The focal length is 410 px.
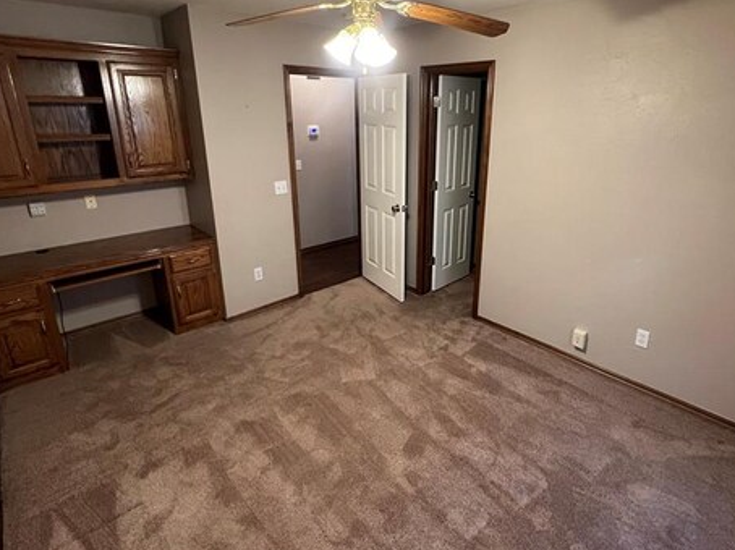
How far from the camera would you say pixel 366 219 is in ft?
13.3

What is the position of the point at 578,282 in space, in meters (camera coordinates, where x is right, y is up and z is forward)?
(1.42, -0.04, 2.63)

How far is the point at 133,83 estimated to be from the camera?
110 inches

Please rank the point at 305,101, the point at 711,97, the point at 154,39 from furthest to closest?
the point at 305,101 > the point at 154,39 > the point at 711,97

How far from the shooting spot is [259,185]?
331 centimetres

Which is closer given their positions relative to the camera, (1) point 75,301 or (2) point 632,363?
(2) point 632,363

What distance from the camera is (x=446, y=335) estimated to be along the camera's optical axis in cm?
320

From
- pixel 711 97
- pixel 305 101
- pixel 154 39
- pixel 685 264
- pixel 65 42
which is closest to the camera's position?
pixel 711 97

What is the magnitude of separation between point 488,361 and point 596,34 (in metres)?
2.16

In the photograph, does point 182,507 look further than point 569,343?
No

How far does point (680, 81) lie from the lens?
186cm

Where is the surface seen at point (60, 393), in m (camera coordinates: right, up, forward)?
(-1.85, -0.70, 2.72)

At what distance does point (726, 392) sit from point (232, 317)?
338 cm

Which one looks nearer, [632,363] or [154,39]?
[632,363]

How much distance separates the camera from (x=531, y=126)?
2.54m

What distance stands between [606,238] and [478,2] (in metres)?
1.68

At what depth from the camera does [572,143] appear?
2378 mm

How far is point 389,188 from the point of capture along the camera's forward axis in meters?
3.56

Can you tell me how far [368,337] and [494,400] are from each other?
1.08 meters

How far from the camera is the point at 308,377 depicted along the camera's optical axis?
9.13ft

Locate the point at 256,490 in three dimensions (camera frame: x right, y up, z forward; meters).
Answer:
(-0.49, -0.97, 2.03)

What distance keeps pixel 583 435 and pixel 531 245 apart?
1.23m

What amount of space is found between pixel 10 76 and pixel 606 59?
11.4ft
